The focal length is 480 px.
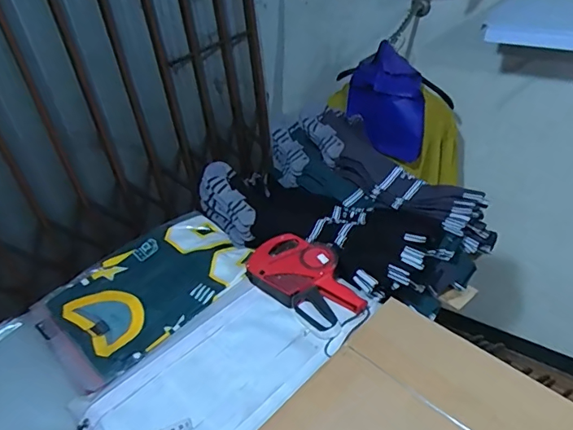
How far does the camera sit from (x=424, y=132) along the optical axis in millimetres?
1525

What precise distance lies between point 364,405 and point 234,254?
439 mm

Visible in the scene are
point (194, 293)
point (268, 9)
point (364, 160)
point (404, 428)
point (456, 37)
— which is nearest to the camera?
point (404, 428)

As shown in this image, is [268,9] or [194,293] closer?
[194,293]

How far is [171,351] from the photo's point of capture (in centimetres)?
81.8

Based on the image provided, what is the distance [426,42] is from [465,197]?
85.5cm

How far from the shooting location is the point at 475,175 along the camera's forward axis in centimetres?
179.4

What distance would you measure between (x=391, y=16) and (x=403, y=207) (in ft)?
3.12

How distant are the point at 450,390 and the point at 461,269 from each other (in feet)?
1.28

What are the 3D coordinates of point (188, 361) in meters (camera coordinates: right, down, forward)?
(-0.160, 0.240, 0.796)

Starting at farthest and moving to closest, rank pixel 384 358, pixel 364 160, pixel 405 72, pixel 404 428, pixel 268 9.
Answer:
pixel 268 9 > pixel 405 72 > pixel 364 160 > pixel 384 358 > pixel 404 428

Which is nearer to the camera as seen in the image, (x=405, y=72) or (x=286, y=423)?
(x=286, y=423)

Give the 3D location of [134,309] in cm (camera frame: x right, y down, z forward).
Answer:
(-28.3, 17.7, 91.3)

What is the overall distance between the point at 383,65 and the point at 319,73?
2.133ft

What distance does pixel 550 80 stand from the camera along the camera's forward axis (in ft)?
4.90

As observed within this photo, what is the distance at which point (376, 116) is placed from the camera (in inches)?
58.89

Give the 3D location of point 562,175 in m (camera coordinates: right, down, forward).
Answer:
(0.953, -0.136, 1.641)

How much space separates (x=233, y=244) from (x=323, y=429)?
465 mm

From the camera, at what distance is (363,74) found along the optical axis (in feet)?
4.81

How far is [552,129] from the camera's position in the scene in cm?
158.2

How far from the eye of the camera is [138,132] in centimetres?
224.8

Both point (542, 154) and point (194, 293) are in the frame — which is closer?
point (194, 293)

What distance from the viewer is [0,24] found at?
1.79m
